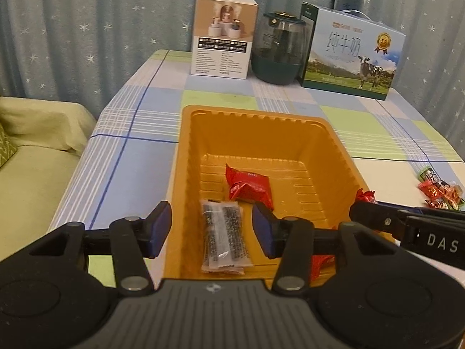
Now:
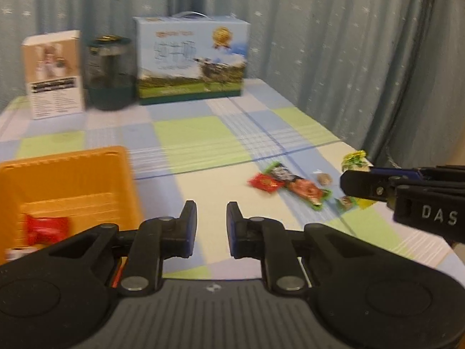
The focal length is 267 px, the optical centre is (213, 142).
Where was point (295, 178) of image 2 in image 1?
[442, 183]
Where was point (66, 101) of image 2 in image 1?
[231, 64]
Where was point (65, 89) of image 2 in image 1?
[233, 52]
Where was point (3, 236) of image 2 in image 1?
[194, 184]
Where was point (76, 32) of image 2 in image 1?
[253, 0]
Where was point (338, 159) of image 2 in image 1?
[463, 177]
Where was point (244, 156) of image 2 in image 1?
[401, 155]
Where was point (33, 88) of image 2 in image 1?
[200, 43]
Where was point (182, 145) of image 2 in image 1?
[352, 133]
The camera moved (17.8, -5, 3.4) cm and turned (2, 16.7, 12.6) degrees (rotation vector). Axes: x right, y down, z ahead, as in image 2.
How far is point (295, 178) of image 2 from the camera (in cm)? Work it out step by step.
Match in image 1: (442, 183)
Lens distortion: too large to triangulate
Depth ≈ 41.8 cm
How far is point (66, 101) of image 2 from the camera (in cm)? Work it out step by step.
Match in image 1: (231, 64)
Lens distortion: too large to triangulate
Depth ≈ 55.9 cm
